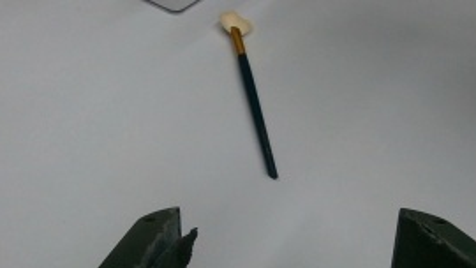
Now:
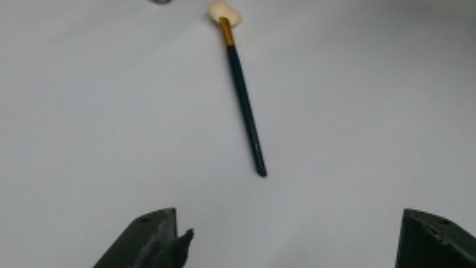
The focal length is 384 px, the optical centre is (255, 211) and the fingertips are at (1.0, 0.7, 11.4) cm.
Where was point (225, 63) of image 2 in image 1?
[237, 70]
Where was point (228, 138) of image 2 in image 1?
[239, 141]
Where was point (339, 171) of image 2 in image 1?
[345, 174]
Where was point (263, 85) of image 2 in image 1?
[273, 91]
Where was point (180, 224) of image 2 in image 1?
[184, 224]
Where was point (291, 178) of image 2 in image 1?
[299, 181]
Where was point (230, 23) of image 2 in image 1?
[240, 33]
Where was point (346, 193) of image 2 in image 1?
[351, 195]
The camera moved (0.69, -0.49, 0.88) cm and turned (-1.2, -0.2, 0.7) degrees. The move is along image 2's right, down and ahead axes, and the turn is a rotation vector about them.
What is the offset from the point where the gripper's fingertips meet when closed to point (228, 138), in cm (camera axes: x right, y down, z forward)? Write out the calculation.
Match in image 1: (239, 141)
Lens distortion: small, but the shift is too small to rely on once the turn is undone
Estimated depth ≈ 23.1 cm
Right of the camera = (x - centre x) * depth / focal length = (228 - 255) * 23.1 / 384 = -1.6 cm
Down from the camera = (y - centre y) * depth / focal length = (138 - 211) * 23.1 / 384 = -4.4 cm
From the fingertips = (right, down, depth) - fingertips = (-1.6, -4.4, 23.1) - (1.0, 0.7, 11.4) = (-2.6, -5.1, 11.7) cm
Is that point where the fingertips would close? no
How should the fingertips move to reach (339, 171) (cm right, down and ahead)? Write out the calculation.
Match in image 1: (345, 174)
Lens distortion: small
Without the rotation = (345, 174) rotated by (1.2, 0.2, -0.7) degrees = (346, 165)
Parallax in x = 346 - 339 = 7 px, too small to triangulate
Estimated depth ≈ 22.4 cm
Right of the camera = (x - centre x) * depth / focal length = (339 - 255) * 22.4 / 384 = 4.9 cm
Down from the camera = (y - centre y) * depth / focal length = (171 - 211) * 22.4 / 384 = -2.3 cm
From the fingertips = (right, down, depth) - fingertips = (4.9, -2.3, 22.4) - (1.0, 0.7, 11.4) = (3.9, -3.0, 11.0) cm
Is that point where the fingertips would close? no
